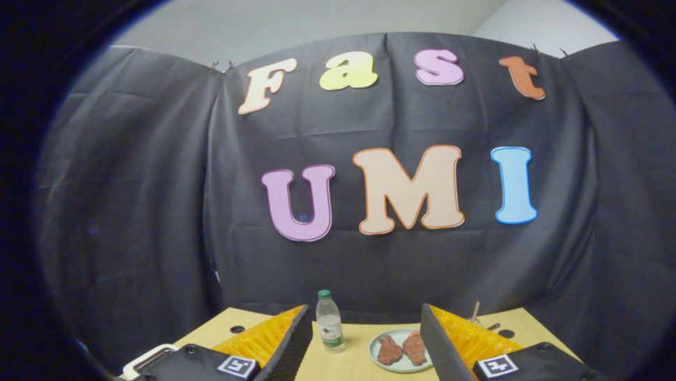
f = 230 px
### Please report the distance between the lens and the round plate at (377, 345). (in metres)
0.47 m.

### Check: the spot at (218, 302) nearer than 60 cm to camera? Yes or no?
no

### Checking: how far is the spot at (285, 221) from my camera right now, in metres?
Approximately 0.82 m.

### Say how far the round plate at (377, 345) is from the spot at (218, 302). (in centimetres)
Estimated: 76 cm.

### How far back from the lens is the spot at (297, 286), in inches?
It's about 32 in away.

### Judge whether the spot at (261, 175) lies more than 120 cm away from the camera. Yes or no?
no

